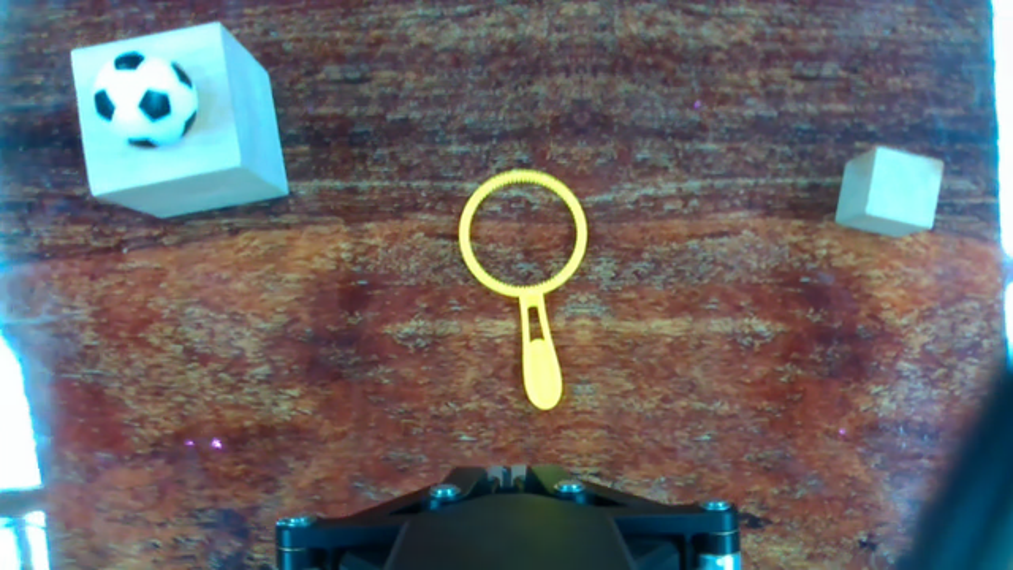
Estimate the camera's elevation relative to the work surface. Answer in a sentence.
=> The camera is at 33.5 centimeters.
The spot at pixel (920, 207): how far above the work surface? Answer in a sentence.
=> Its height is 3.1 centimeters.
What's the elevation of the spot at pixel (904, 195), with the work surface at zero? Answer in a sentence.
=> Its height is 3.1 centimeters.
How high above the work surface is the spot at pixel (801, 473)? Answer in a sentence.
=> It's 0.0 centimeters up.
